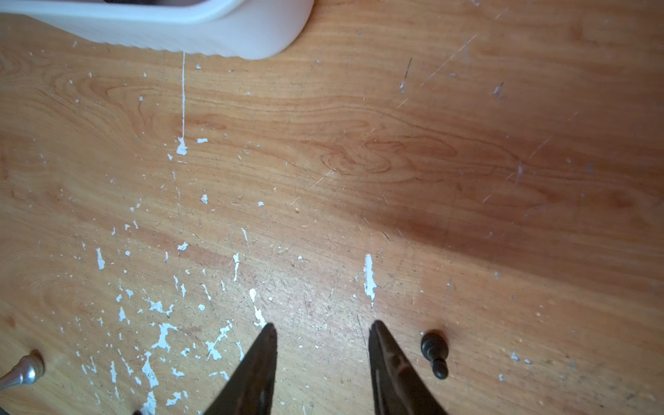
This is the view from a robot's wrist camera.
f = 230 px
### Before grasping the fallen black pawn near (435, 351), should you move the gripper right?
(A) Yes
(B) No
A

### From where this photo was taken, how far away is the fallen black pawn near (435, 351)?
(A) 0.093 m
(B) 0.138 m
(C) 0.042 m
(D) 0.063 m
B

